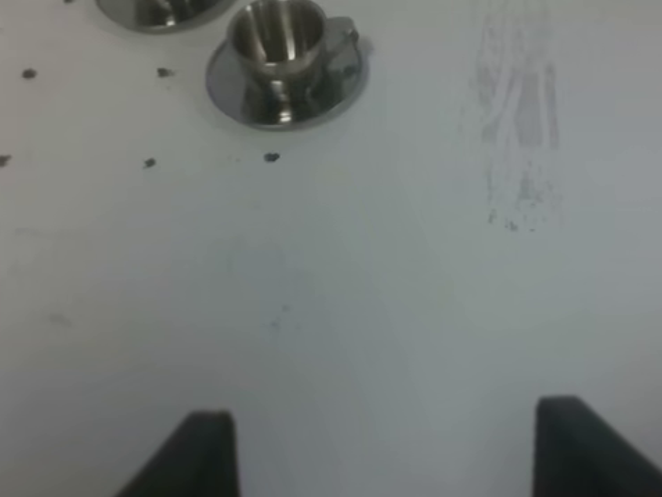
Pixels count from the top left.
Q1. From where this photo was taken, how far away is the point at <619, 154>?
A1. 0.436 meters.

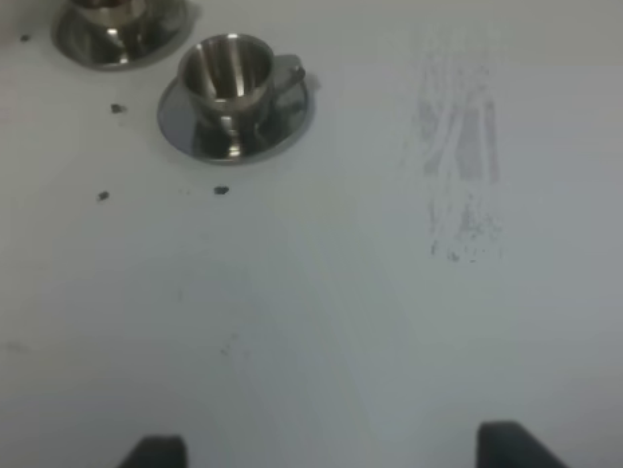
Q2. From where this photo was taken, how far away is the point at <117, 264>?
A2. 0.437 meters.

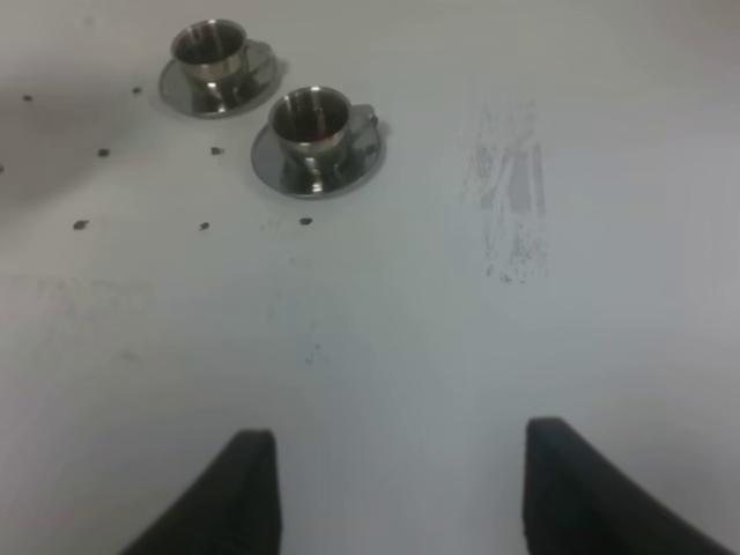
Q3. From where this photo was taken, how far away is the point at <259, 491>?
A3. 0.103 meters.

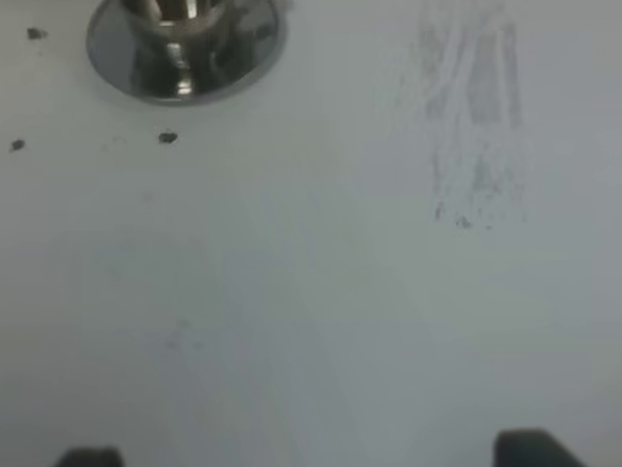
Q4. From where this photo was taken, how far away is the point at <412, 370>?
A4. 0.384 meters.

